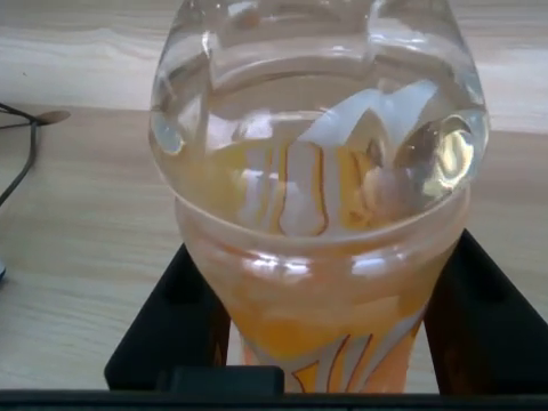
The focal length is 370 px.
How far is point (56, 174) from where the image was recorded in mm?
394

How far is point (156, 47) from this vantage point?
45.3cm

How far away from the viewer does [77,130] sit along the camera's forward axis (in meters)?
0.474

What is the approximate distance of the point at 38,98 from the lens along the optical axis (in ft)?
1.799

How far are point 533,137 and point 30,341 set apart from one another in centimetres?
47.5

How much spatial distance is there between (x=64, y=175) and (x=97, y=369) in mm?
243

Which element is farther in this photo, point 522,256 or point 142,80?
point 142,80

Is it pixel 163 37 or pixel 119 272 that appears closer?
pixel 119 272

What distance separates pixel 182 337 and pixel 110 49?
490 mm

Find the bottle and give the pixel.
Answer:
(320, 228)

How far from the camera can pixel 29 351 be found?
22.8cm

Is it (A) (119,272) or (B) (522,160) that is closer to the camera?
(A) (119,272)

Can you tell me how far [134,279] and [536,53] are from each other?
0.407m

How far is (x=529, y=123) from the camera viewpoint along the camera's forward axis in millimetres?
382

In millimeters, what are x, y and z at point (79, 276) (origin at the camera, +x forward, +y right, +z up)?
(273, -138, -51)

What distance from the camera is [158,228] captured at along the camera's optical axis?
308 mm

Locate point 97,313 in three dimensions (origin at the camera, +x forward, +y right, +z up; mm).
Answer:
(246, -113, -69)

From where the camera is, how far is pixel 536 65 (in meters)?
0.346
